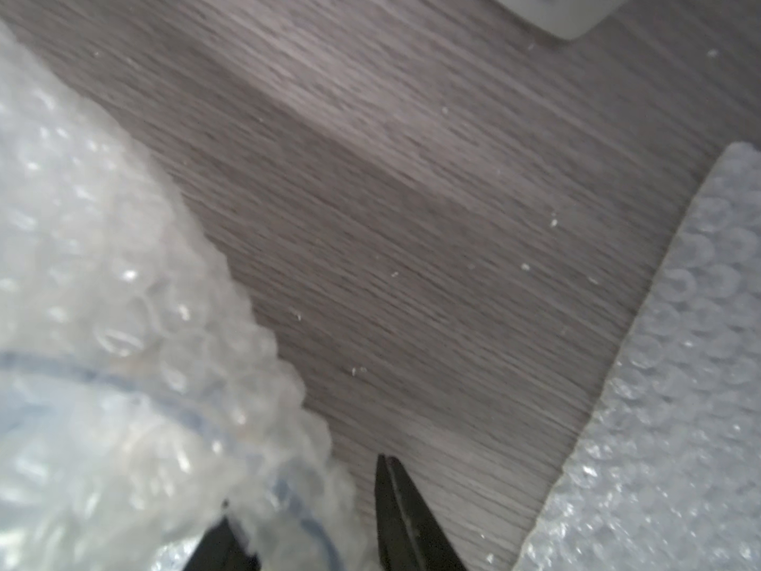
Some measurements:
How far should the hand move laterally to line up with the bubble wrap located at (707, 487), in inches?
Right by 4.6 inches.

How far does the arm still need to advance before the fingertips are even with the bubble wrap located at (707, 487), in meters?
Approx. 0.010 meters.

